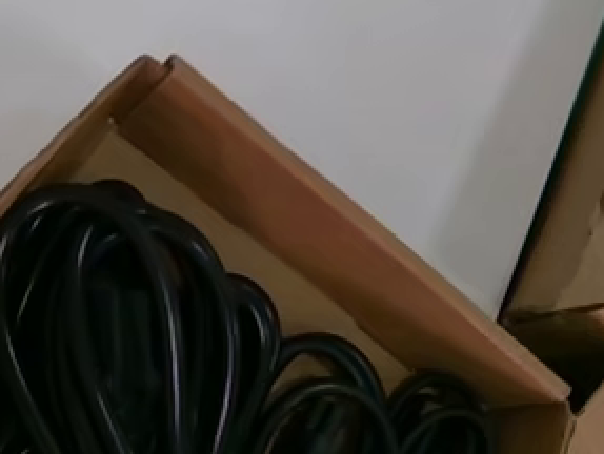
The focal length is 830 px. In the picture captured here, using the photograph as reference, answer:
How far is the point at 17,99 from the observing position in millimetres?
271

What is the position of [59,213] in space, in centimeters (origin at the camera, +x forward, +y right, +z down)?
(22.3, -6.7, -0.4)

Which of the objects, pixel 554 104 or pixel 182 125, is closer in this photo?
pixel 182 125

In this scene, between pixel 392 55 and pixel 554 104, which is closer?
pixel 392 55

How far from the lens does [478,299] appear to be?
13.98 inches

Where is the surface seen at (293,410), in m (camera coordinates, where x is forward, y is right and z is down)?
(0.284, -0.003, 0.063)

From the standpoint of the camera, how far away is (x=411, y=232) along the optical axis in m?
0.345

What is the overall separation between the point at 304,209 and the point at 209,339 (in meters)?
0.056

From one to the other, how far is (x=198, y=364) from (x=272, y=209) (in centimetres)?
6.5

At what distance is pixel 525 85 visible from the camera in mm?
400

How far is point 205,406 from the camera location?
9.19 inches

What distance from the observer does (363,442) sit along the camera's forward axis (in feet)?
0.936

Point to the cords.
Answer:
(150, 394)

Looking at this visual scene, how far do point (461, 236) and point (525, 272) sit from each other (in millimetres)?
33

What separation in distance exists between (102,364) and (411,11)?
22.9cm

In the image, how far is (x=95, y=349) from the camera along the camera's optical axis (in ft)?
0.714

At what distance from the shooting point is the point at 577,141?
0.397 metres

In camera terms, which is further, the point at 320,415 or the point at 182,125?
the point at 320,415
